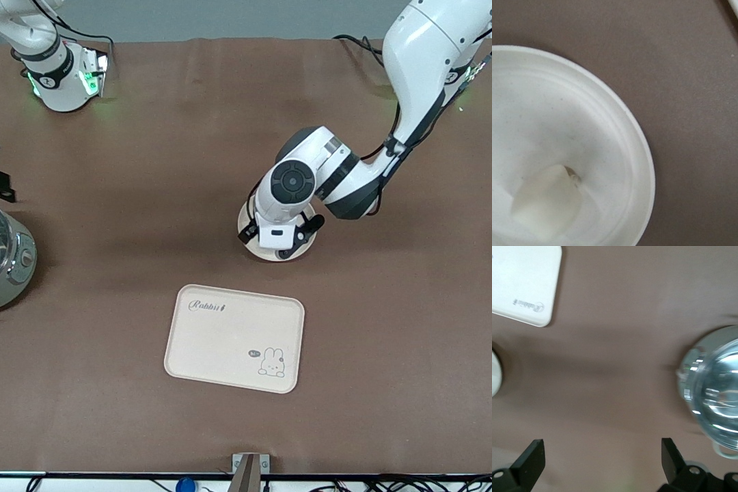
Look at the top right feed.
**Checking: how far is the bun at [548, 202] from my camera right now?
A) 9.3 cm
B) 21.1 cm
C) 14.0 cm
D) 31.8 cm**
B

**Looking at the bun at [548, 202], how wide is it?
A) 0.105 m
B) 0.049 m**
B

